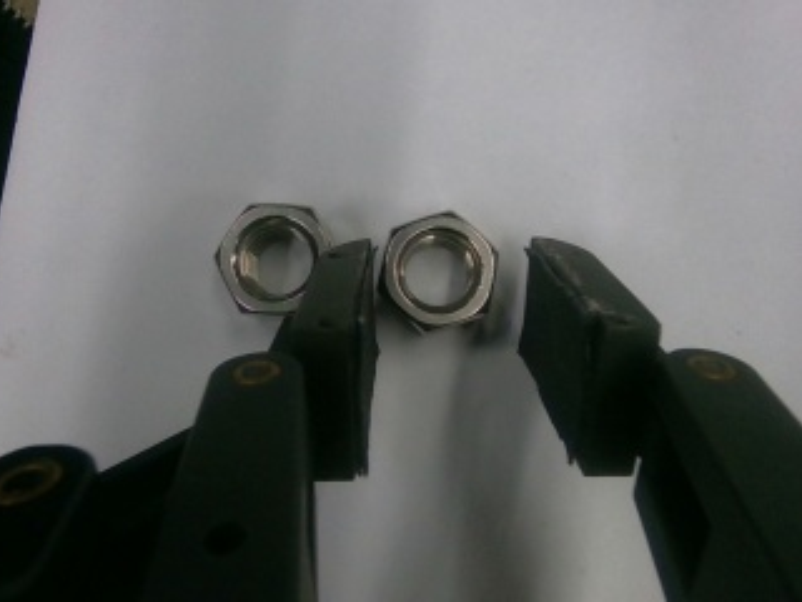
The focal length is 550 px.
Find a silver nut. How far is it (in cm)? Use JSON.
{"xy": [444, 232], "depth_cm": 10.2}
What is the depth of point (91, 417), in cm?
10.7
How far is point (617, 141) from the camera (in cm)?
11.5
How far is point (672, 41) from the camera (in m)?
0.117
